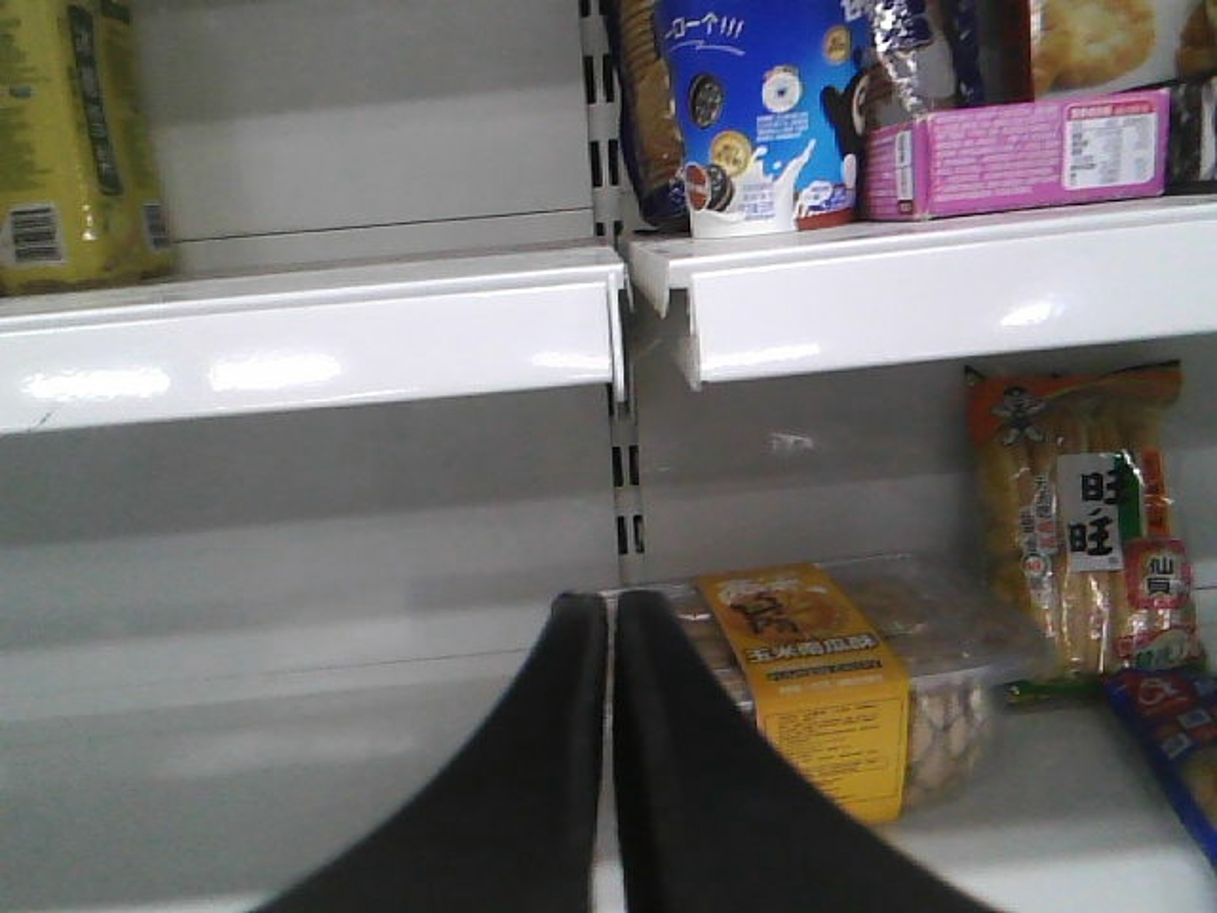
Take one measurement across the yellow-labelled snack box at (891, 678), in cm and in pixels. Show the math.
True size ≈ 15.2 cm
Edge pixels: (756, 570), (983, 752)
Apparent size = √((983 - 756)² + (752 - 570)²) = 291 px
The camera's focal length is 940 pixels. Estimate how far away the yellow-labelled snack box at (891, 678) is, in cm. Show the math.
Depth = focal length × true size / apparent size = 940 × 15.2 / 291 = 49.1 cm
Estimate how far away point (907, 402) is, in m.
0.618
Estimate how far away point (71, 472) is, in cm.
62.3
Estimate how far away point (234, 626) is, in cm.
64.9
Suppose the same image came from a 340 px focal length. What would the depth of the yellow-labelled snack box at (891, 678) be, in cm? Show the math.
Depth = focal length × true size / apparent size = 340 × 15.2 / 291 = 17.8 cm
